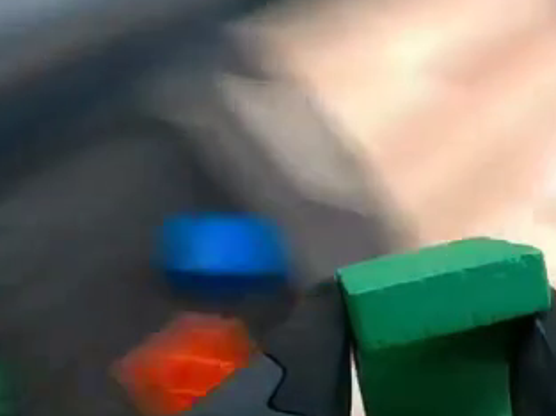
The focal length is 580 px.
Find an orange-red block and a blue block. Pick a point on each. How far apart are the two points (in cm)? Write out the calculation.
Orange-red block: at (189, 363), depth ≈ 19.1 cm
Blue block: at (222, 246), depth ≈ 20.7 cm
Gap in the image plane ≈ 3.9 cm
Depth gap = 20.7 - 19.1 = 1.6 cm
Distance = sqrt(gap in the image plane^2 + depth gap^2) = sqrt(3.9^2 + 1.6^2) = 4.2 cm
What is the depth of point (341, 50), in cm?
29.8
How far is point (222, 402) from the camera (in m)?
0.062
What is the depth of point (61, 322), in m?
0.215
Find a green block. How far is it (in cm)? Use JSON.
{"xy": [443, 292], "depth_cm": 8.5}
